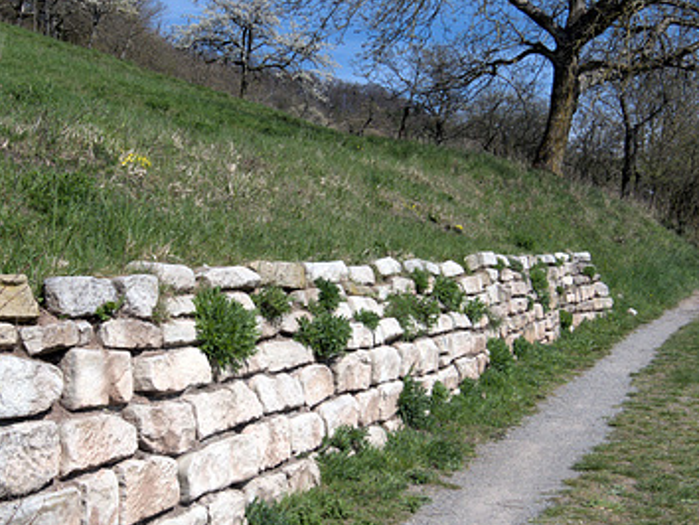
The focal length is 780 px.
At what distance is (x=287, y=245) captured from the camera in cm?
653

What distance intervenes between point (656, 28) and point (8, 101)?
13.9 metres

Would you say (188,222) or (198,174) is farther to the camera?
(198,174)

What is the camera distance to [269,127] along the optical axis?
15.7m

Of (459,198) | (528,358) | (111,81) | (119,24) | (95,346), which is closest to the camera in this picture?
(95,346)

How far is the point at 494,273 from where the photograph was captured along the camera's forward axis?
9573 mm

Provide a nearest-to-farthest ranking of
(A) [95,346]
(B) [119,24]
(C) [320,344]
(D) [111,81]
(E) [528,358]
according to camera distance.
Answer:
(A) [95,346]
(C) [320,344]
(E) [528,358]
(D) [111,81]
(B) [119,24]

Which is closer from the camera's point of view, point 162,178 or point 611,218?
point 162,178

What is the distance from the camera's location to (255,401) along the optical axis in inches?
194

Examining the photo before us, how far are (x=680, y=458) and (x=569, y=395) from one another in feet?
7.43

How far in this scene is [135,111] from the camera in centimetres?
1067

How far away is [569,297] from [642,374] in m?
2.56

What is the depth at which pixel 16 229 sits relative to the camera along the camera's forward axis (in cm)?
462

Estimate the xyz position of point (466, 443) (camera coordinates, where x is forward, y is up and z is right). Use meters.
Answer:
(6.99, -1.62, 1.05)

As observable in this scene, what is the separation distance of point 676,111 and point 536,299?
24.5m

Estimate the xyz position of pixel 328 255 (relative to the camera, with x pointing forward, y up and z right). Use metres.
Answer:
(6.82, 0.06, -0.19)

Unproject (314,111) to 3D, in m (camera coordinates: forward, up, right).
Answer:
(40.35, 7.84, -1.82)

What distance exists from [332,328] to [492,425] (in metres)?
2.53

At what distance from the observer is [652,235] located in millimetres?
21206

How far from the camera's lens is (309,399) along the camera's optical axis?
221 inches

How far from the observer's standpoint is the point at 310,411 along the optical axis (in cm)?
563

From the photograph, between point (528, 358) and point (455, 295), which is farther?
point (528, 358)

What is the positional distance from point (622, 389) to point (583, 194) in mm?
10283
